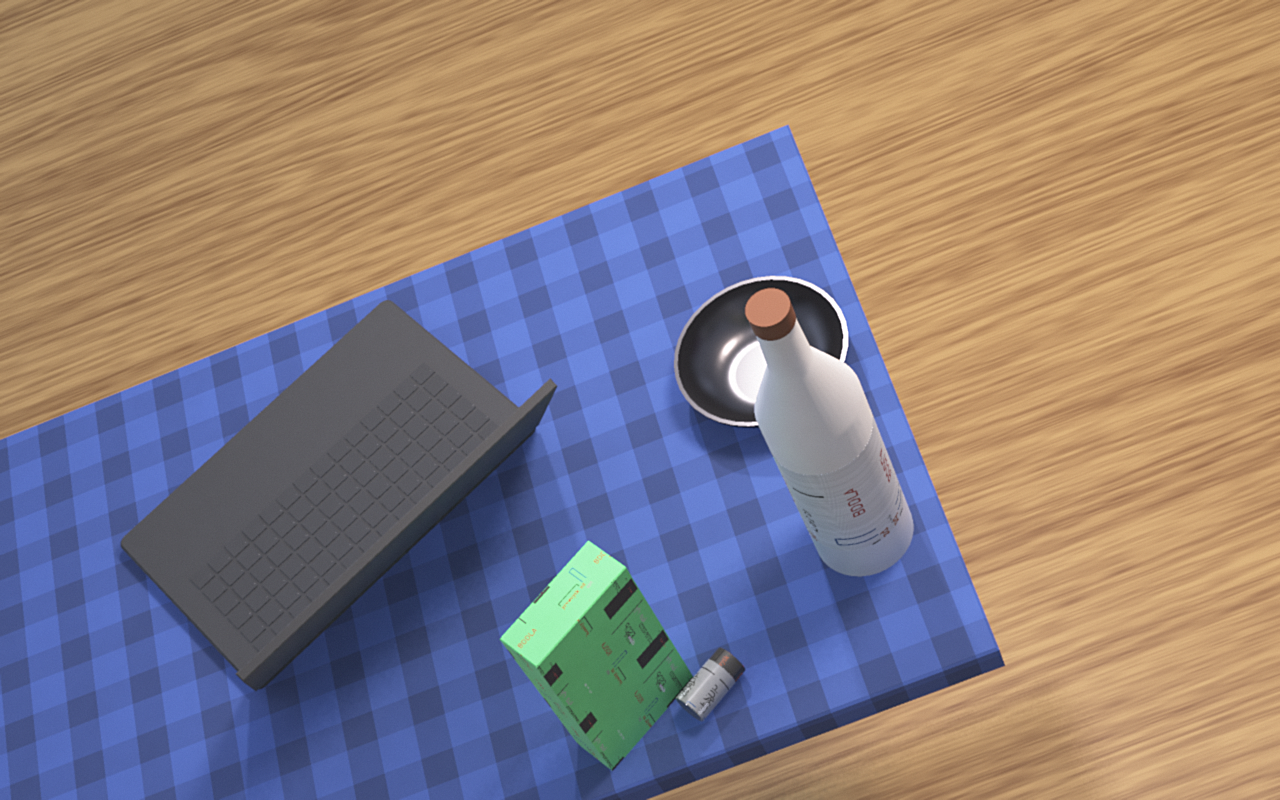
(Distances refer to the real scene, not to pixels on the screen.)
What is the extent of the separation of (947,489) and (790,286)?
765 mm

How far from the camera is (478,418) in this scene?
187.3cm

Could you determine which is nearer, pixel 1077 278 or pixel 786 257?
pixel 786 257

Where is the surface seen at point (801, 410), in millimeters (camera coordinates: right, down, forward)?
(109, 7, 1539)

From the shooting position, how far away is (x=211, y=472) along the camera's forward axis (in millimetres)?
1926

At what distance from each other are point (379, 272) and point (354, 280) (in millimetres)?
35

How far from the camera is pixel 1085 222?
267.8 cm

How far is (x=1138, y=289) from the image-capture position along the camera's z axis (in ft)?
8.552

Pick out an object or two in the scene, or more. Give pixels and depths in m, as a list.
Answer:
- bottle [827, 446]: 1.557 m
- battery [710, 684]: 1.664 m

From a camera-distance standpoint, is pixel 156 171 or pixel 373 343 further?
pixel 156 171

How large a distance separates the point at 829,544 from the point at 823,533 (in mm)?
16

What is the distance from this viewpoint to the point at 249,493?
1.901 meters

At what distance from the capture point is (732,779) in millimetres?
2423

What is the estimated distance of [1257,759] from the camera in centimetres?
226.9

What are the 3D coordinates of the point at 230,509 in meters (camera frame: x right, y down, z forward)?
(-0.341, 0.091, 1.898)

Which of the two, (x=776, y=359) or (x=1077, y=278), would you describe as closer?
(x=776, y=359)

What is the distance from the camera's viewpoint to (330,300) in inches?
116.41

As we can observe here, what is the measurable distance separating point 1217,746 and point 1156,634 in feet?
0.459
